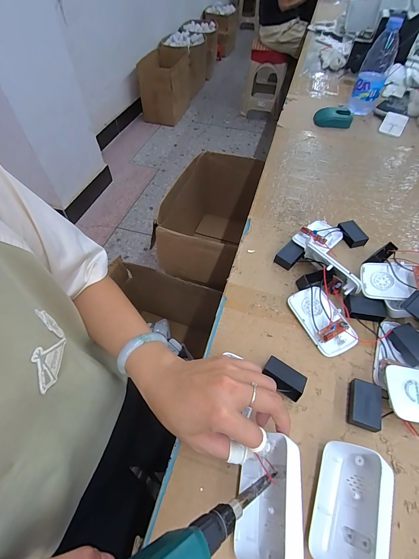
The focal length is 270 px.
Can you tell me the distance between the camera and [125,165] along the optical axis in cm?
189.2

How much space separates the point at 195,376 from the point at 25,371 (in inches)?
5.35

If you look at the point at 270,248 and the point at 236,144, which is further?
the point at 236,144

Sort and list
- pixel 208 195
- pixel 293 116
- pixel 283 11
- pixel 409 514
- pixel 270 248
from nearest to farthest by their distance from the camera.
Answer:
pixel 409 514 < pixel 270 248 < pixel 293 116 < pixel 208 195 < pixel 283 11

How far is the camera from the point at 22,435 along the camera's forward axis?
0.208 m

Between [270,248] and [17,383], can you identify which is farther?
[270,248]

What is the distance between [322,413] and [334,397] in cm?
2.5

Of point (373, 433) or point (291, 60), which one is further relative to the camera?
point (291, 60)

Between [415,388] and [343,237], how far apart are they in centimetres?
25.9

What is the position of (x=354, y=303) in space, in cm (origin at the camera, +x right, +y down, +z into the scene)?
(20.8, 3.5, 38.8)

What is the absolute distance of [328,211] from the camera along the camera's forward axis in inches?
20.46

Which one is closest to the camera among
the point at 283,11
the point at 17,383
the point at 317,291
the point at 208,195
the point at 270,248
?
the point at 17,383

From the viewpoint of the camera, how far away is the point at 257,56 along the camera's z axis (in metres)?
2.110

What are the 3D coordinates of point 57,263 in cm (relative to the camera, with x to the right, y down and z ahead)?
(-16.2, -1.7, 28.7)

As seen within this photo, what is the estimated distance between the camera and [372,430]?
0.296 metres

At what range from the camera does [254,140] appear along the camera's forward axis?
2158 millimetres

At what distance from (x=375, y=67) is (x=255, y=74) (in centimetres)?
192.6

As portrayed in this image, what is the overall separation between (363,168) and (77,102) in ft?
5.088

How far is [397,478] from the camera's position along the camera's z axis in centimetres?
27.7

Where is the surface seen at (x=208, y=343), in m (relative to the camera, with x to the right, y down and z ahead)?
(-0.001, 0.085, 0.360)

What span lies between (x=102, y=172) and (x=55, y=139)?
0.293 m

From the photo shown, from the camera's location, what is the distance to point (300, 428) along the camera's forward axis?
0.982 ft

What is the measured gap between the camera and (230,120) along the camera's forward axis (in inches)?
92.51
